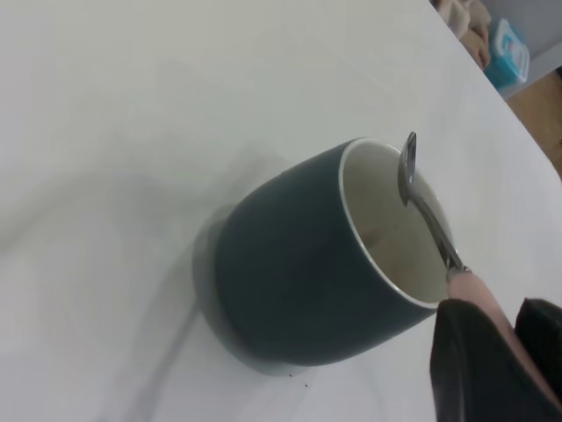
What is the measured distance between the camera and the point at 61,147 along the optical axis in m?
0.242

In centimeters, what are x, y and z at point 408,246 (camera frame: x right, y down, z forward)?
(5.9, 1.4, 26.0)

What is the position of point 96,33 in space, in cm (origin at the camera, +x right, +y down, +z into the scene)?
(-10.1, -9.7, 28.7)

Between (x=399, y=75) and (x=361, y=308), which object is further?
(x=399, y=75)

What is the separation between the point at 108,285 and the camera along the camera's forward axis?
22.9 centimetres

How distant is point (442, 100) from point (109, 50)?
407 millimetres

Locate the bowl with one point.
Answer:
(409, 163)

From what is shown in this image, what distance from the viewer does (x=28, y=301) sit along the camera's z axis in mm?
204

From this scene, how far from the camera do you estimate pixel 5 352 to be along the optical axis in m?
0.191

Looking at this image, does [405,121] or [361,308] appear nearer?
[361,308]

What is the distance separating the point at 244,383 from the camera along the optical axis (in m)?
0.254

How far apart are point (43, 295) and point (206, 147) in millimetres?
130

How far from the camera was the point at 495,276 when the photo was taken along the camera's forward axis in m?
0.494

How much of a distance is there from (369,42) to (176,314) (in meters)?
0.377

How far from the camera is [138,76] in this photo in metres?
0.295

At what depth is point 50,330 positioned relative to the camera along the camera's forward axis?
0.205m

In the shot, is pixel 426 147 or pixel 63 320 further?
pixel 426 147

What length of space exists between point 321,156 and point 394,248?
0.065 metres
